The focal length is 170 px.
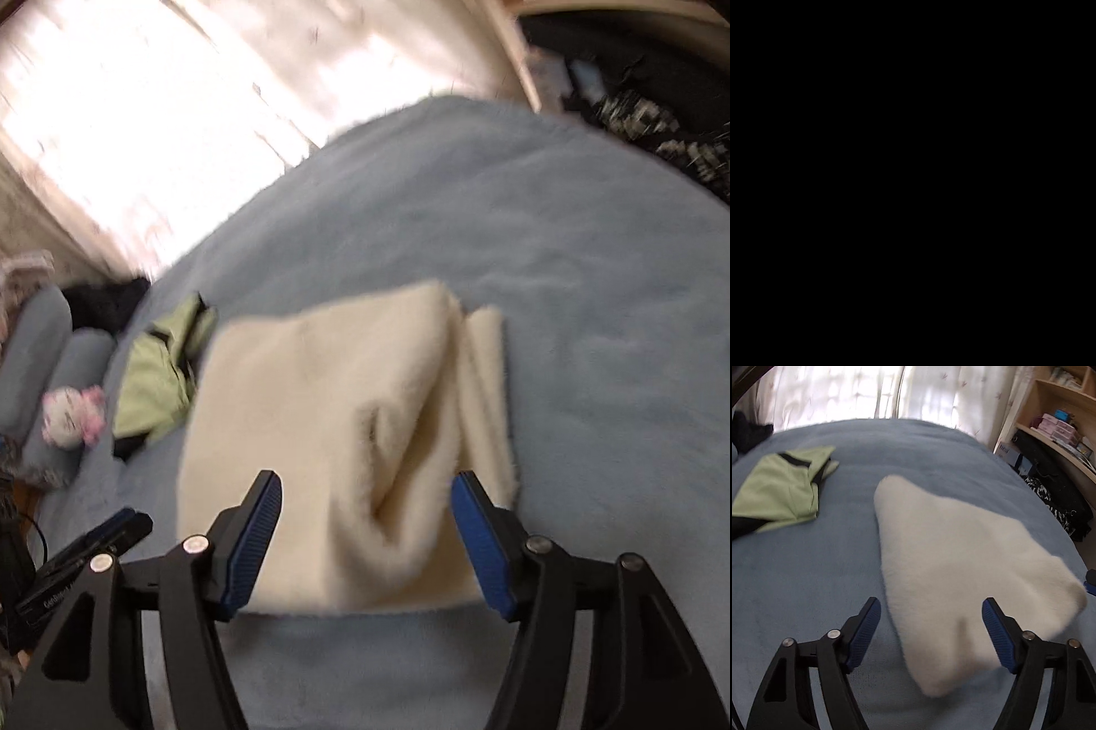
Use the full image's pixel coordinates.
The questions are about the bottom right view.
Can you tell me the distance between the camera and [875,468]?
436 millimetres

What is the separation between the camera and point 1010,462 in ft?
3.32

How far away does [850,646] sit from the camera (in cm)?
6.5

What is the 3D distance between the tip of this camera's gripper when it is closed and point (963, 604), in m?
0.06

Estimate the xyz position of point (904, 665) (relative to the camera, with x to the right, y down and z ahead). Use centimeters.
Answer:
(-1.4, 13.9, 17.2)

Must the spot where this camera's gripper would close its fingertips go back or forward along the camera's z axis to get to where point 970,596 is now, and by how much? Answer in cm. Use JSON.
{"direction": "forward", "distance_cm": 4.7}

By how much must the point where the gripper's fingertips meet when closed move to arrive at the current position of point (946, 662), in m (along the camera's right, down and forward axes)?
(0.016, 0.063, 0.002)

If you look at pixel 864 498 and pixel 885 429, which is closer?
pixel 864 498

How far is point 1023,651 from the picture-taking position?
0.182 ft

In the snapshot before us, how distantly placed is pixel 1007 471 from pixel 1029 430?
20.51 inches

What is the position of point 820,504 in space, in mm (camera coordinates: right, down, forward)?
(-200, -95, 321)

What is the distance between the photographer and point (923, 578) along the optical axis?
180mm

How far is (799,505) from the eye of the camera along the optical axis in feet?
0.87

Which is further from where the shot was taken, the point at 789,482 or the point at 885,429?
the point at 885,429

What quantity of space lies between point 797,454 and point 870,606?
1.733ft

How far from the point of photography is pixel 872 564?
257mm

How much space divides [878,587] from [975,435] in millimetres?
1279

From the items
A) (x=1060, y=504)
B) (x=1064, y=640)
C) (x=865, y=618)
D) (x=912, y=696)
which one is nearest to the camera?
(x=865, y=618)

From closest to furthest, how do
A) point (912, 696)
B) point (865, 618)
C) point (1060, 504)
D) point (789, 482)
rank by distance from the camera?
point (865, 618) < point (912, 696) < point (789, 482) < point (1060, 504)

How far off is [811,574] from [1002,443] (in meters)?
1.45

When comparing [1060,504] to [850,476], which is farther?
[1060,504]

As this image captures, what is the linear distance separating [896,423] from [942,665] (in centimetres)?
108.1

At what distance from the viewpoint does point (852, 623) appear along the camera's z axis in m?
0.08

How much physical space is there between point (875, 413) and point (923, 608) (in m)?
1.24

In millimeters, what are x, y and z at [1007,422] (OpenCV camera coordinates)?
(672, -963, 900)

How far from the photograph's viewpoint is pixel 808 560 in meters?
0.24

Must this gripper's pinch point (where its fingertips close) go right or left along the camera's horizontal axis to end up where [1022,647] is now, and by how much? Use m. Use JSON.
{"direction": "right", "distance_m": 0.037}
